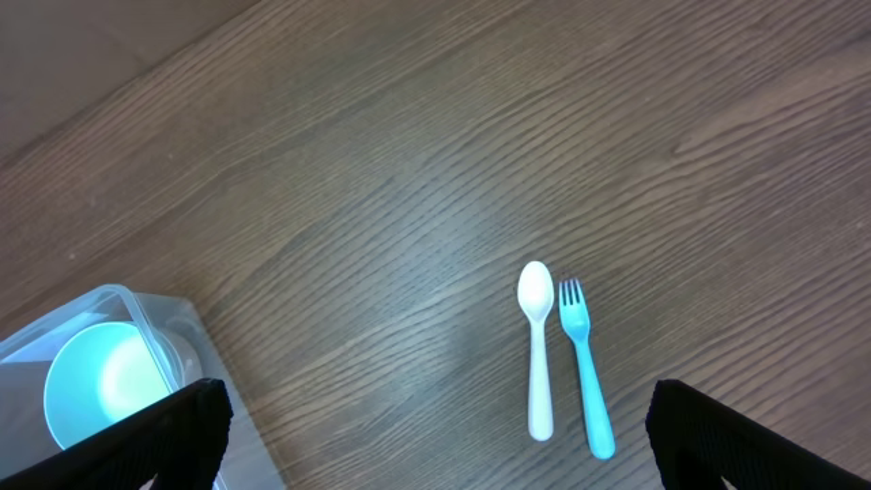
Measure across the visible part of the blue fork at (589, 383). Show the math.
Real size ≈ 15.8 cm
Opposite edges: (566, 280), (607, 458)
Size in pixels = √((607 - 566)² + (458 - 280)²) = 183 px
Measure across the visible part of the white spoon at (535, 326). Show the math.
Real size ≈ 15.8 cm
Opposite edges: (535, 262), (535, 438)
Size in pixels = 438 - 262 = 176 px
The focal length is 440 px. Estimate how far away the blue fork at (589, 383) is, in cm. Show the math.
Distance = focal length · real size / size in pixels = 440 · 15.8 / 183 = 38.0 cm
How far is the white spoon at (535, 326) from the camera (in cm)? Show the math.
Distance = focal length · real size / size in pixels = 440 · 15.8 / 176 = 39.5 cm
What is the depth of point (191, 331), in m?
0.42
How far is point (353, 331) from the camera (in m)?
0.43
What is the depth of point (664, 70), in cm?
42.9
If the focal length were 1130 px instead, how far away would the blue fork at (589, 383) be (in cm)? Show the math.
Distance = focal length · real size / size in pixels = 1130 · 15.8 / 183 = 97.6 cm
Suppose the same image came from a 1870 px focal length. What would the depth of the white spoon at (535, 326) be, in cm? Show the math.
Distance = focal length · real size / size in pixels = 1870 · 15.8 / 176 = 167.9 cm
